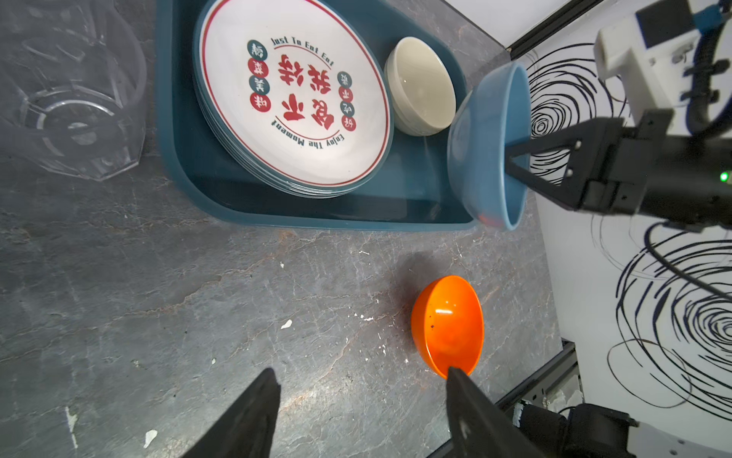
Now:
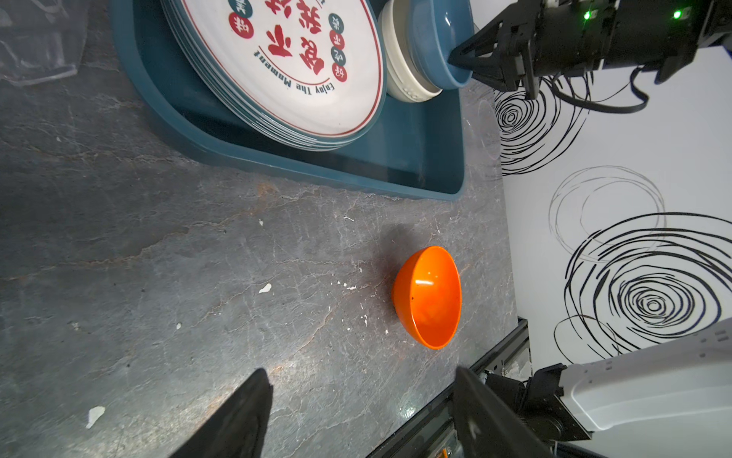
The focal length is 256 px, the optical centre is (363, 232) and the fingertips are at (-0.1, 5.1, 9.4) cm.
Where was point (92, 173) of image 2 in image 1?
[148, 239]
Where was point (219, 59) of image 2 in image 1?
[239, 135]
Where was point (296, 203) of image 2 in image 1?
[313, 244]
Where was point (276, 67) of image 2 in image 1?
[290, 131]
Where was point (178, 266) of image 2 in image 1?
[213, 309]
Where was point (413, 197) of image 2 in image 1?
[425, 231]
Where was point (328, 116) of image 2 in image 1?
[338, 166]
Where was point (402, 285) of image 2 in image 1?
[418, 315]
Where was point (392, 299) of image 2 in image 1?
[410, 328]
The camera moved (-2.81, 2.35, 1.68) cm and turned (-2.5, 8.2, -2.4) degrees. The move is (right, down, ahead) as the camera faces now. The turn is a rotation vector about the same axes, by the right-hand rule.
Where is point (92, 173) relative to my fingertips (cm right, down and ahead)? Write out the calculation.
In image 1: (148, 239)
Lens distortion: small, but non-square pixels can throw off triangulation
Estimated depth ≈ 15.8 cm
Right of the camera ≈ -16.8 cm
Down from the camera ≈ -3.5 cm
Offset = (right, down, depth) - fingertips = (-16.8, -3.5, 15.8) - (-0.1, 5.1, 9.4) = (-16.7, -8.6, 6.4) cm
Would closing now pinch that exact spot? no
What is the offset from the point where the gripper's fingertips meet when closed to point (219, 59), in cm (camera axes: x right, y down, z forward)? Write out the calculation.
In image 1: (239, 135)
Lens distortion: small
Without the rotation = (239, 135) rotated by (2.5, -8.2, 2.4) degrees = (192, 106)
Disparity in y = 106 - 59 = 47 px
Pixels from centre = 106 - 232 = -126 px
Depth = (focal length * move down - pixels from centre * move ahead) / disparity = (256 * 2.35 - (-126) * 1.68) / 47 = (601.6 - (-211.68)) / 47 = 813.28 / 47 = 17.3 cm
Right of the camera ≈ -9.7 cm
Down from the camera ≈ -11.0 cm
Offset = (right, down, depth) - fingertips = (-9.7, -11.0, 17.3) - (-0.1, 5.1, 9.4) = (-9.6, -16.1, 7.9) cm
Would closing now pinch that exact spot? no
